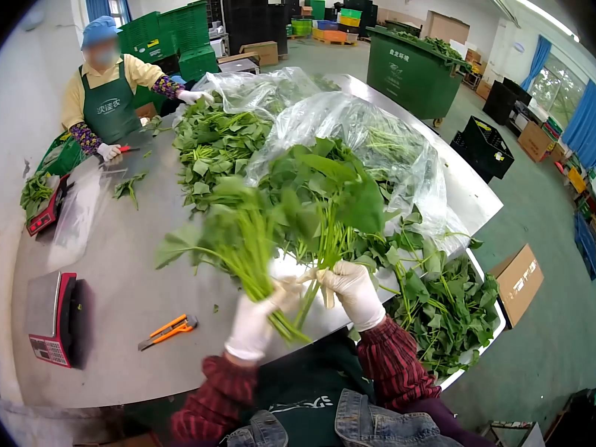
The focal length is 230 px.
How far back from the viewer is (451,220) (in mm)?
651

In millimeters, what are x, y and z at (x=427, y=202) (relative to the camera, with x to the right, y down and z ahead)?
(412, -71, 643)

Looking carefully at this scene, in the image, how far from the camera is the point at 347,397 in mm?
272

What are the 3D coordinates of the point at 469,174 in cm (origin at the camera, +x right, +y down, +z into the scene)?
(77.9, -23.6, 80.8)

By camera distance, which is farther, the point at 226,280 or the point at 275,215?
the point at 226,280

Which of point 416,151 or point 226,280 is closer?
point 226,280

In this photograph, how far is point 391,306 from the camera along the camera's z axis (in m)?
0.660

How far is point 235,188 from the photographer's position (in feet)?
1.219

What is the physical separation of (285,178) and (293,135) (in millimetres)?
175

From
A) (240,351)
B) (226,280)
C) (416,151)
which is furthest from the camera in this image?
(416,151)

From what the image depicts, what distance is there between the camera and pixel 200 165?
61.9cm

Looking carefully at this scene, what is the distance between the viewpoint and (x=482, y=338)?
529mm

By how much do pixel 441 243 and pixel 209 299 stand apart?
2.248 feet

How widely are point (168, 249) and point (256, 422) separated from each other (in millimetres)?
289

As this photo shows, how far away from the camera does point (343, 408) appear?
243mm

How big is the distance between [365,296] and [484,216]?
76.4 centimetres

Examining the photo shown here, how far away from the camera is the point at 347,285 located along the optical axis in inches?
12.58

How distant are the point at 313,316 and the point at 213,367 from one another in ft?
0.891

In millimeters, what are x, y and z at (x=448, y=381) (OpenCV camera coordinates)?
(476, 488, 469)

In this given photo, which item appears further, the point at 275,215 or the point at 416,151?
the point at 416,151

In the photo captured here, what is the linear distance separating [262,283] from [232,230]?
9.4cm

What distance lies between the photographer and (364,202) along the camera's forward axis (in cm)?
25.8

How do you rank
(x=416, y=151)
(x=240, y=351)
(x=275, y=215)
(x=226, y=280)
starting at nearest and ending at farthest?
(x=240, y=351) < (x=275, y=215) < (x=226, y=280) < (x=416, y=151)
